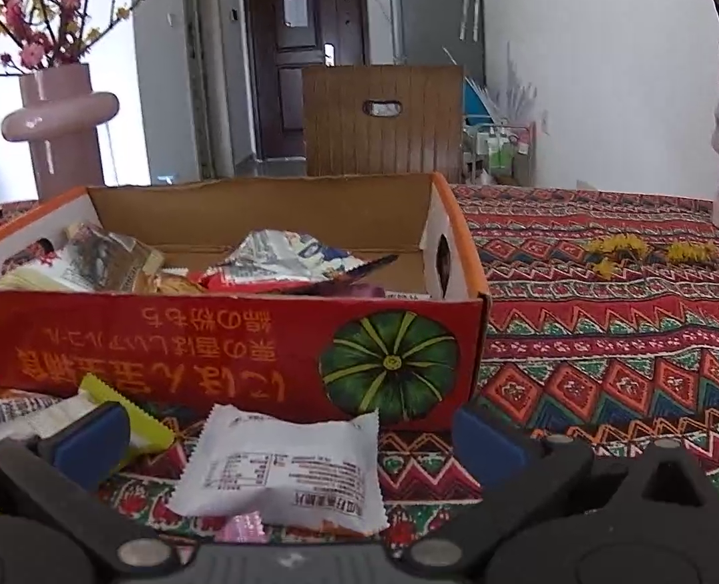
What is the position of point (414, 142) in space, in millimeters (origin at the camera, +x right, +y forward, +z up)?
(138, 1149, 355)

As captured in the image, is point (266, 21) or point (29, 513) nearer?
point (29, 513)

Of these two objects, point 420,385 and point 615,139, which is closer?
point 420,385

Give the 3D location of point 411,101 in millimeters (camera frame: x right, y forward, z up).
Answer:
(133, 1121, 450)

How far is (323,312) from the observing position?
0.196m

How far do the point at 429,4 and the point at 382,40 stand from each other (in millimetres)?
1724

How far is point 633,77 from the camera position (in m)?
1.012

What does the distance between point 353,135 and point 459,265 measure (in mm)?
981

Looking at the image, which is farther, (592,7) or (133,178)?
(133,178)

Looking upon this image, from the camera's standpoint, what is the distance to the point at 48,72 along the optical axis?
433mm

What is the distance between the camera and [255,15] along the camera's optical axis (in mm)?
4106

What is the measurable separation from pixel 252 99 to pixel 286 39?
67.9 centimetres

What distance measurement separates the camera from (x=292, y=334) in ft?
0.661

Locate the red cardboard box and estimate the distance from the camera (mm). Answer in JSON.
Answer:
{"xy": [158, 350], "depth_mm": 210}

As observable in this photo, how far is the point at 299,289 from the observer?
244mm

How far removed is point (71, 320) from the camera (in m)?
0.207

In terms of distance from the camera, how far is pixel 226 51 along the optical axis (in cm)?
360.5

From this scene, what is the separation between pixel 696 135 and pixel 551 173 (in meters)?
0.942

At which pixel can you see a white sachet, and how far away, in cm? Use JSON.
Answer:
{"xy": [285, 470], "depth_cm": 17.4}
